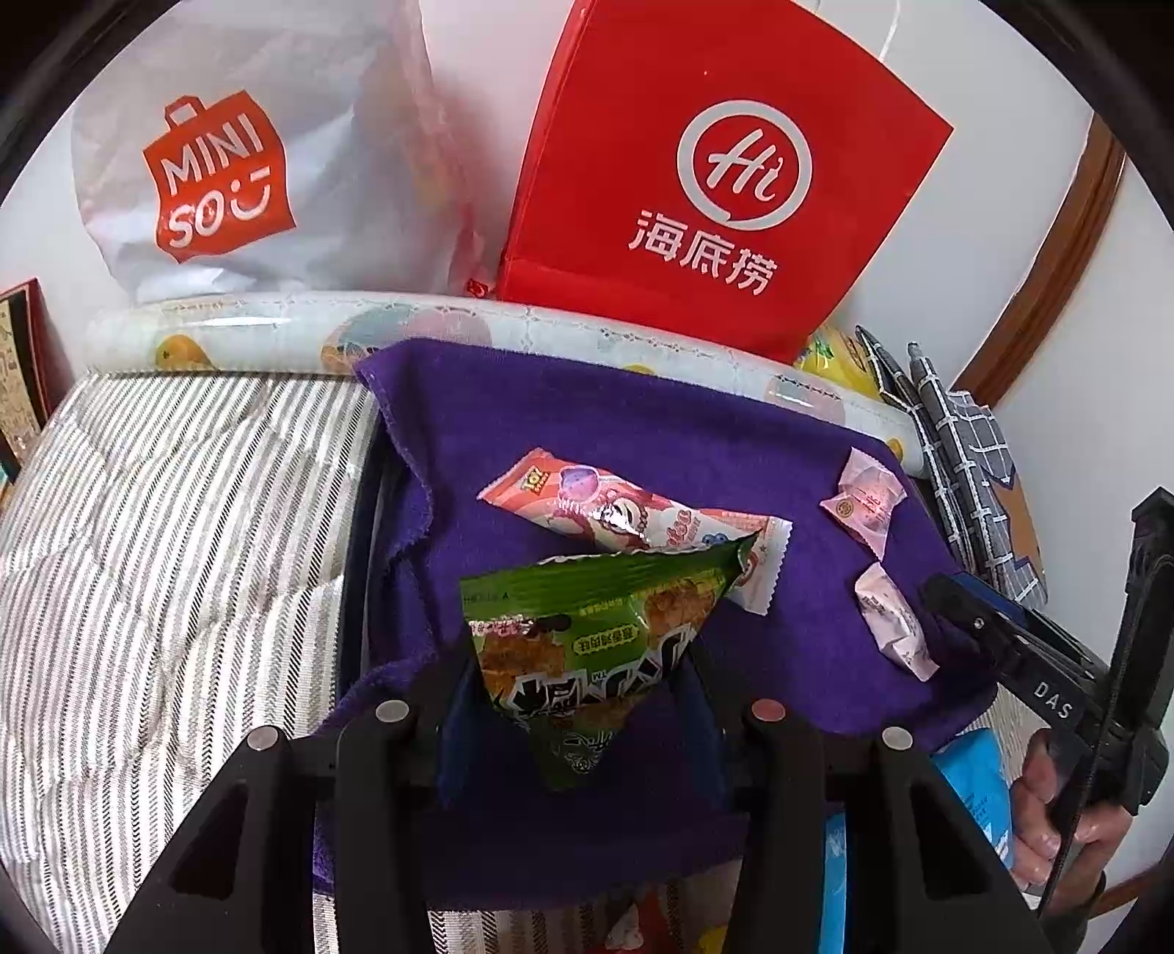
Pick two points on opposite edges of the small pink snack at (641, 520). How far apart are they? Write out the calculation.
True span ≈ 12.0 cm
Endpoints: (507, 471), (779, 570)
Apparent span = sqrt((779 - 507)^2 + (570 - 471)^2) = 289 px
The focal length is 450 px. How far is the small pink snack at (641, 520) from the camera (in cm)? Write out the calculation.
Distance from the camera = focal length * true span / apparent span = 450 * 12.0 / 289 = 18.7 cm
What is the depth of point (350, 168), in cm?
14.0
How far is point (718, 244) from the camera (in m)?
0.227
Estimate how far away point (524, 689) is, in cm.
8.3
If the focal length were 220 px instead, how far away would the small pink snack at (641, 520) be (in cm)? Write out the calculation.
Distance from the camera = focal length * true span / apparent span = 220 * 12.0 / 289 = 9.1 cm
